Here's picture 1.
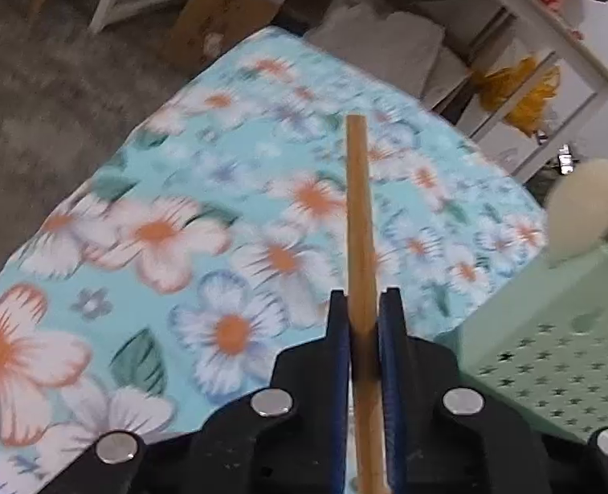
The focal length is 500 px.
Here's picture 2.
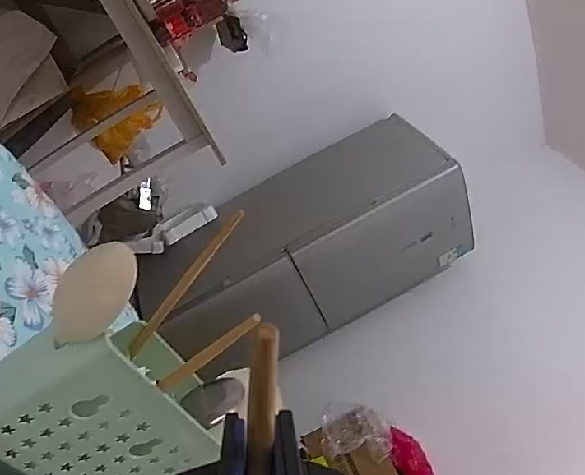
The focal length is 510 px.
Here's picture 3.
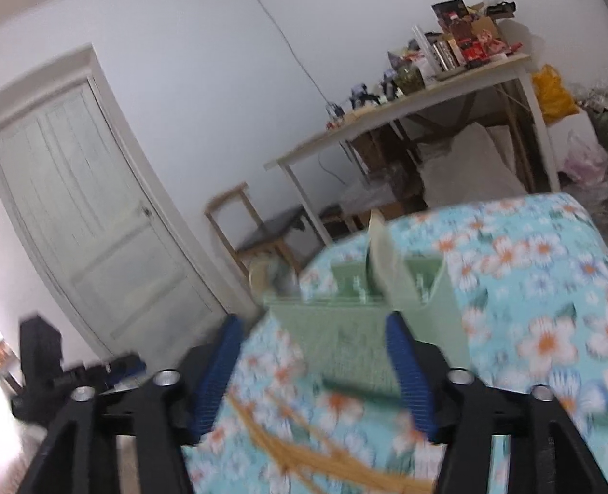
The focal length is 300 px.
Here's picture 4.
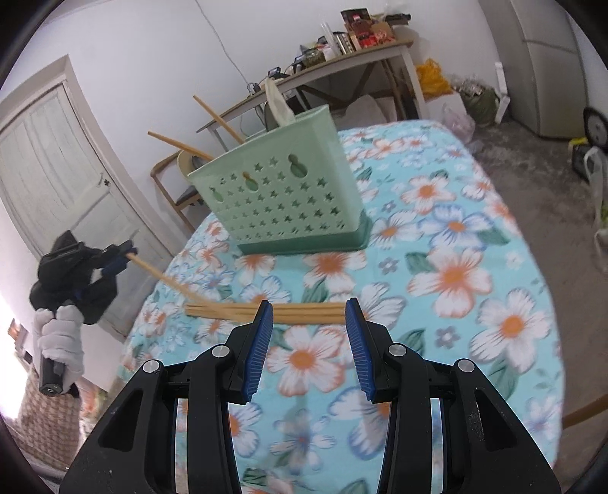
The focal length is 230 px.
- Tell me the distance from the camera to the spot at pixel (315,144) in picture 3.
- About 1149 millimeters.
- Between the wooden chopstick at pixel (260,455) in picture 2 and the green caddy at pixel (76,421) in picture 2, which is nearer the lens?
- The wooden chopstick.
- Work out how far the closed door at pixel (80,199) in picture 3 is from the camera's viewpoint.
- About 1347 millimeters.
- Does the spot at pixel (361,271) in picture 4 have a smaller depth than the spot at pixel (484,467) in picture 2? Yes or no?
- Yes.
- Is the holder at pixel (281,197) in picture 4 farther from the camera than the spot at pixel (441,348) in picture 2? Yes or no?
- No.
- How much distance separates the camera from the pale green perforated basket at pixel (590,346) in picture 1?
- About 260 millimeters.
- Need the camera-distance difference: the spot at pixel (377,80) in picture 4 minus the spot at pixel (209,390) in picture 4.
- About 1327 millimeters.
